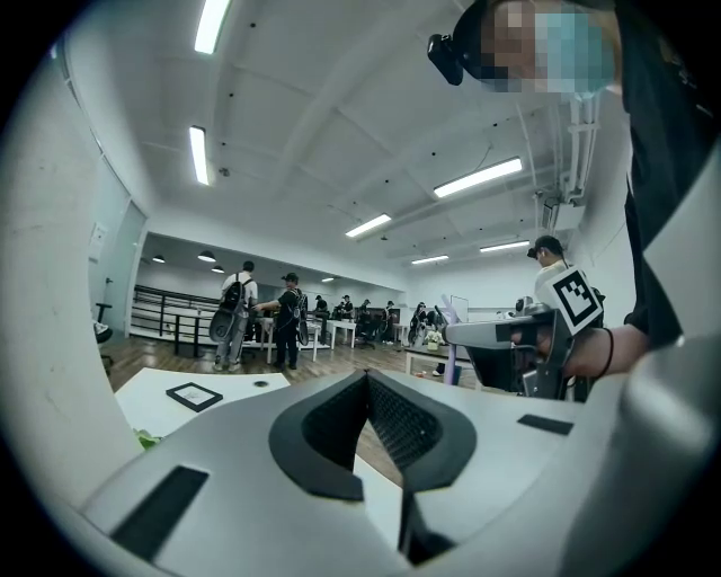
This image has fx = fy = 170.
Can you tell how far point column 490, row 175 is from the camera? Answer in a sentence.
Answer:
It's roughly 163 centimeters from the lens.
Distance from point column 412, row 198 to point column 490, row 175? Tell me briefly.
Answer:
~200 centimeters
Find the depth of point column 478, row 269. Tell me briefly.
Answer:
483 centimeters or so.
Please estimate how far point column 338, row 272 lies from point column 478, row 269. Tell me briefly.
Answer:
446 centimeters
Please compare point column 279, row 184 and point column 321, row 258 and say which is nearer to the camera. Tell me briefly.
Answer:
Point column 279, row 184, it seems.
